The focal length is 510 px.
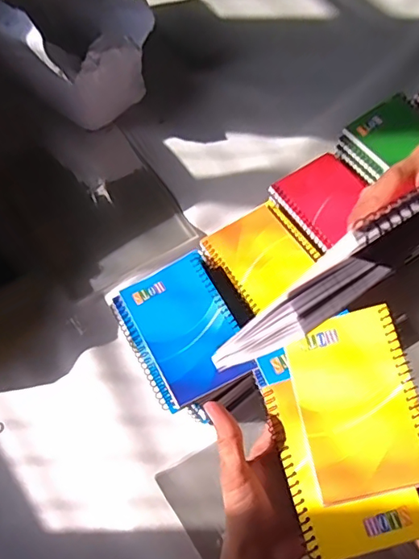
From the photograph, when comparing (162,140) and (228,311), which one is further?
(162,140)

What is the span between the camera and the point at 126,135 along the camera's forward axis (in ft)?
2.40

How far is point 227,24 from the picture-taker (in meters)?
0.83

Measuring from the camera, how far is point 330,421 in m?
0.34

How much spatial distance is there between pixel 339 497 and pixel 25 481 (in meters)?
0.34

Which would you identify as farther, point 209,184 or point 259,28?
point 259,28

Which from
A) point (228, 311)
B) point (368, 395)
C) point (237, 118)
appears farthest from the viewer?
point (237, 118)

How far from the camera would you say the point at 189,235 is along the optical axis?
24.74 inches

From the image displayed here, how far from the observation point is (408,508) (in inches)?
11.88

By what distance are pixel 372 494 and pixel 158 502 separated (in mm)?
239

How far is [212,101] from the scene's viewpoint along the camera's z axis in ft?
2.52

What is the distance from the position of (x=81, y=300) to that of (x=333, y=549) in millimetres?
396

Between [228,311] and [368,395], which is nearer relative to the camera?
[368,395]

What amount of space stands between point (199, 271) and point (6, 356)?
0.25 meters

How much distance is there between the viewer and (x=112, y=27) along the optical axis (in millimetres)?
738

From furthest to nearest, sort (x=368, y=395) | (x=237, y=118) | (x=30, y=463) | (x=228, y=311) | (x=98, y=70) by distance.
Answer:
(x=237, y=118) → (x=98, y=70) → (x=30, y=463) → (x=228, y=311) → (x=368, y=395)

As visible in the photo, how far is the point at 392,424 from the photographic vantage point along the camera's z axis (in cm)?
32.5

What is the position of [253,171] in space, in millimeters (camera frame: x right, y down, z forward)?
(59, -132, 682)

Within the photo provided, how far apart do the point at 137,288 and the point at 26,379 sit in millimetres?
181

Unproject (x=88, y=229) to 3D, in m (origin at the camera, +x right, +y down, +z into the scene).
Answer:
(-0.149, -0.057, 0.664)

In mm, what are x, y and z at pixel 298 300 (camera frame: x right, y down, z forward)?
(32, 9, 181)

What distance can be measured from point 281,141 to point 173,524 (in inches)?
19.53

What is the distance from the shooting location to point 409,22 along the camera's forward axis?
83.0 cm
